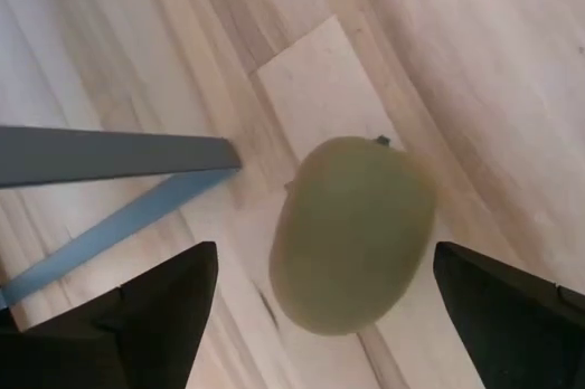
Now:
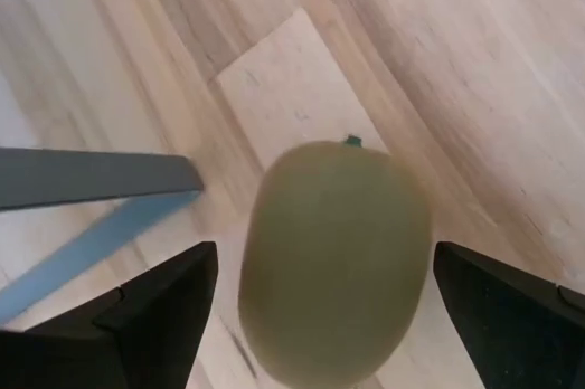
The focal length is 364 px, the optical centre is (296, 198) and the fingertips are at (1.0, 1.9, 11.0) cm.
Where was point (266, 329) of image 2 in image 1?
[291, 287]
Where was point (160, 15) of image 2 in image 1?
[209, 13]
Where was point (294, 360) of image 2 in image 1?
[314, 307]
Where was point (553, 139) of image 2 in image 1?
[542, 141]
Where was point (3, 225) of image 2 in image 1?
[68, 191]
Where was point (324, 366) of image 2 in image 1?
[337, 312]
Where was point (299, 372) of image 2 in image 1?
[315, 319]
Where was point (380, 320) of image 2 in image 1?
[381, 281]
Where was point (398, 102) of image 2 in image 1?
[413, 103]
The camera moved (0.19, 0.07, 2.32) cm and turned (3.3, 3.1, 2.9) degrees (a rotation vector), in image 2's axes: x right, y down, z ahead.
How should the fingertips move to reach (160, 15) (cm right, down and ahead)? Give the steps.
In image 1: (209, 13)
Lens distortion: small
Without the rotation = (209, 13) rotated by (-3.3, -3.1, -2.9) degrees = (182, 41)
Shift in y = 41 - 15 = 26 px
Pixels from centre = 41 - 198 = -157 px
Depth = (focal length * move down - pixels from centre * move ahead) / shift = (364 * 0.07 - (-157) * 2.32) / 26 = (25.48 - (-364.24)) / 26 = 389.72 / 26 = 15.0 cm
Right of the camera = (x - centre x) * depth / focal length = (160 - 296) * 15.0 / 364 = -5.6 cm
Down from the camera = (y - centre y) * depth / focal length = (15 - 198) * 15.0 / 364 = -7.5 cm
From the fingertips = (right, down, depth) - fingertips = (-5.6, -7.5, 15.0) - (1.0, 1.9, 11.0) = (-6.6, -9.4, 4.0) cm
Between the fingers? no
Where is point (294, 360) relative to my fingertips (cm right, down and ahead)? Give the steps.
In image 1: (314, 307)
Lens distortion: small
Without the rotation = (314, 307) rotated by (-3.3, -3.1, -2.9) degrees = (301, 329)
Shift in y = 329 - 360 = -31 px
Pixels from centre = 329 - 198 = 131 px
Depth = (focal length * move down - pixels from centre * move ahead) / shift = (364 * 0.07 - 131 * 2.32) / (-31) = (25.48 - 303.92) / (-31) = -278.44 / (-31) = 9.0 cm
Right of the camera = (x - centre x) * depth / focal length = (294 - 296) * 9.0 / 364 = 0.0 cm
Down from the camera = (y - centre y) * depth / focal length = (360 - 198) * 9.0 / 364 = 4.0 cm
From the fingertips = (right, down, depth) - fingertips = (0.0, 4.0, 9.0) - (1.0, 1.9, 11.0) = (-1.0, 2.1, -2.0) cm
Between the fingers? maybe
